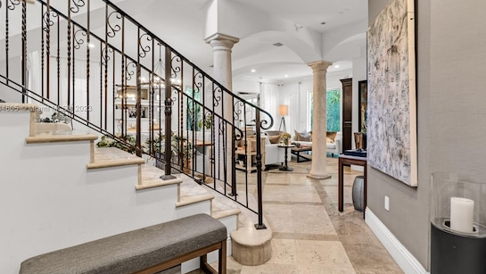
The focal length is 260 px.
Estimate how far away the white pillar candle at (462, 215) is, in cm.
133.8
